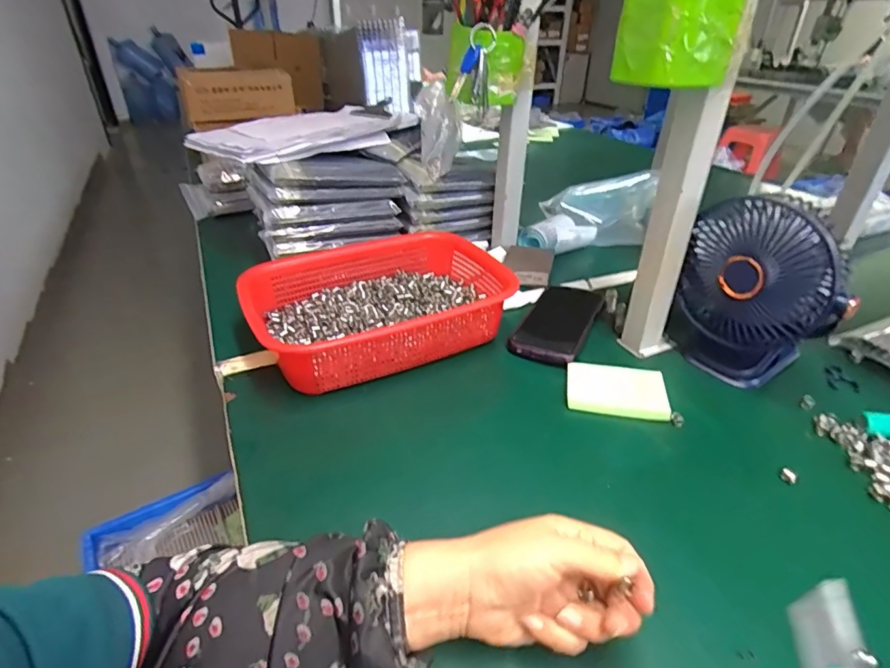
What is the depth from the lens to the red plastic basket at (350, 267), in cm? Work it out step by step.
Edges: (256, 337), (511, 271)
Physical size across the line of sight ≈ 31.0 cm
Apparent size = sqrt((511 - 256)^2 + (337 - 271)^2) = 263 px
Focal length ≈ 500 px
Depth = focal length * physical size / apparent size = 500 * 31.0 / 263 = 58.9 cm
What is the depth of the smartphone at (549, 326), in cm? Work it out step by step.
Edges: (575, 288), (538, 362)
Physical size across the line of sight ≈ 10.0 cm
Apparent size = sqrt((575 - 538)^2 + (362 - 288)^2) = 83 px
Depth = focal length * physical size / apparent size = 500 * 10.0 / 83 = 60.2 cm
